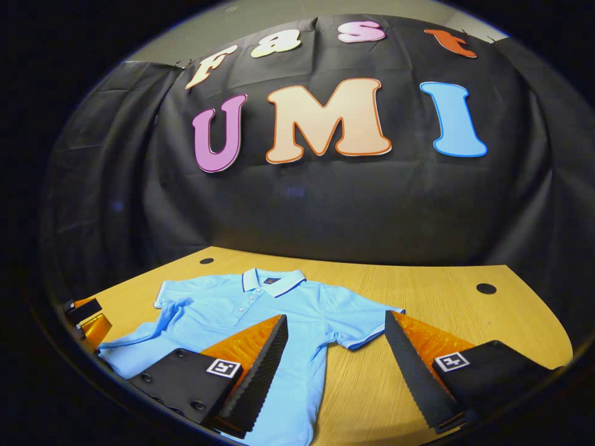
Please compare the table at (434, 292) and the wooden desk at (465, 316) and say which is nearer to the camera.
The wooden desk sits closer.
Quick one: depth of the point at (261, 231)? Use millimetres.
Around 696 millimetres.
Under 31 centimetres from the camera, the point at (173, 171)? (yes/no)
No.
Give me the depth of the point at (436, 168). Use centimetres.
Roughly 42.0 centimetres.
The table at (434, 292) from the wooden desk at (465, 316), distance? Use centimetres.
The distance is about 11.2 centimetres.
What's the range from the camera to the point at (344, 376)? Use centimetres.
Around 19.0 centimetres.
